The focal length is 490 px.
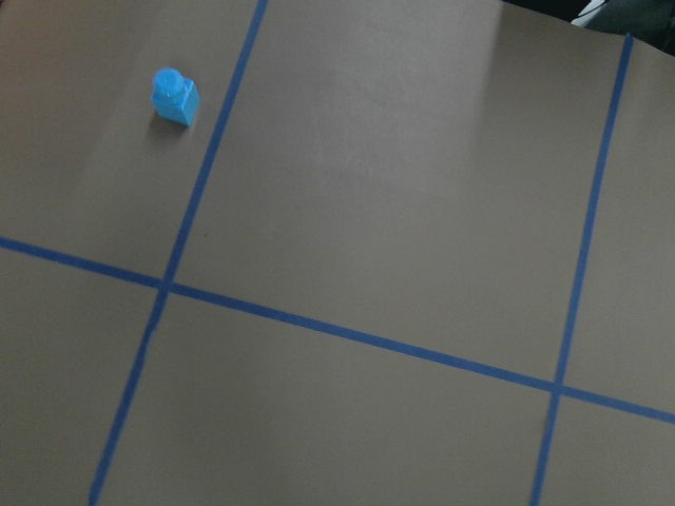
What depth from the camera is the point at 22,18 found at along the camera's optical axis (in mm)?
482

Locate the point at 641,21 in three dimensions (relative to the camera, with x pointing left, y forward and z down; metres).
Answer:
(-0.351, 0.562, -0.267)

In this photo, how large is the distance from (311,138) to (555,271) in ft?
0.944

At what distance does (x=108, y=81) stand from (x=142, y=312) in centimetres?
23.2

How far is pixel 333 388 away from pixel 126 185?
280mm

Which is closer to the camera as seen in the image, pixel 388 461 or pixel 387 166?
pixel 388 461

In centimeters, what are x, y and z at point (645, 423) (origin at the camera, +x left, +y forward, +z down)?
(-31.4, 49.6, 17.6)

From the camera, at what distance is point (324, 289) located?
18.85 inches

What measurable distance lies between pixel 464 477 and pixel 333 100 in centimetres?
39.6

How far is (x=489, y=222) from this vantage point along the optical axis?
19.99 inches

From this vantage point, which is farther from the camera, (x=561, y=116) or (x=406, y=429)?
(x=561, y=116)

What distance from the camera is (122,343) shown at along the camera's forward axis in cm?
45.1

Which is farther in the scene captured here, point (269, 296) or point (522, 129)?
point (522, 129)

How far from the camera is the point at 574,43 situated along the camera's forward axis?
1.801 ft

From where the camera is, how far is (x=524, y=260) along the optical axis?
1.661 feet

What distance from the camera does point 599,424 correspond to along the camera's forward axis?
1.610 feet

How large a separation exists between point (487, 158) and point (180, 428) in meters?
0.406

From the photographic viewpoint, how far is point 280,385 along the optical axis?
0.461 meters

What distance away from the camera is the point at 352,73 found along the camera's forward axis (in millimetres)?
514

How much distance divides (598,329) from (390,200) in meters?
0.253

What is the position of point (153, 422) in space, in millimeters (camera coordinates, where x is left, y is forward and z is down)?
(169, 444, 156)
